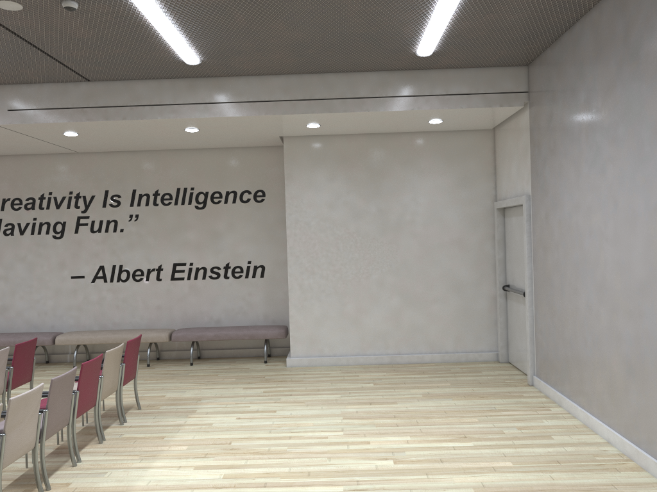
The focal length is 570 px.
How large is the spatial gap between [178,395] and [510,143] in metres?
5.57

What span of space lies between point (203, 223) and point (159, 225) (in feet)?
2.44

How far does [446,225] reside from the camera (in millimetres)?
8621

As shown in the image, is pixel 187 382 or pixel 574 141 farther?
pixel 187 382

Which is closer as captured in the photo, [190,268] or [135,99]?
[135,99]

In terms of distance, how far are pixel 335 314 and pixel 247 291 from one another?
1709 mm

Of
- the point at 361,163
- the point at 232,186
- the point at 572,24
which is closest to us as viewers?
the point at 572,24

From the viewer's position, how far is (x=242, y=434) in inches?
225

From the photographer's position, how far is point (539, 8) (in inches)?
206

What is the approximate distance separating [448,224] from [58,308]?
6.58 meters

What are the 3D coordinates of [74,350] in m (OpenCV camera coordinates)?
(-4.28, 1.76, 9.59)

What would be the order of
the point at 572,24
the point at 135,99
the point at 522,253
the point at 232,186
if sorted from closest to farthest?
the point at 572,24, the point at 135,99, the point at 522,253, the point at 232,186

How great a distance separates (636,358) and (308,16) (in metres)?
4.13

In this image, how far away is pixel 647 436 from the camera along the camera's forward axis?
457 cm

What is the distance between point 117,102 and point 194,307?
375 centimetres

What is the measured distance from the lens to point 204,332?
9009mm

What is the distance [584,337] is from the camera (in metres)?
5.68

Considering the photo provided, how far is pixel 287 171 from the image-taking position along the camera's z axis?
8.64m

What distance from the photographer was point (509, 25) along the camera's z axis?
18.5 feet

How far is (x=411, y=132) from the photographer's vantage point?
861cm

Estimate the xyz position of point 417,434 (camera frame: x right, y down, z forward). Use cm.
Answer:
(87, 184, 554)

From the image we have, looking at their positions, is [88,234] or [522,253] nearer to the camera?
[522,253]

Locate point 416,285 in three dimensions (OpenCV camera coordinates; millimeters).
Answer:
(1340, 591, 8643)
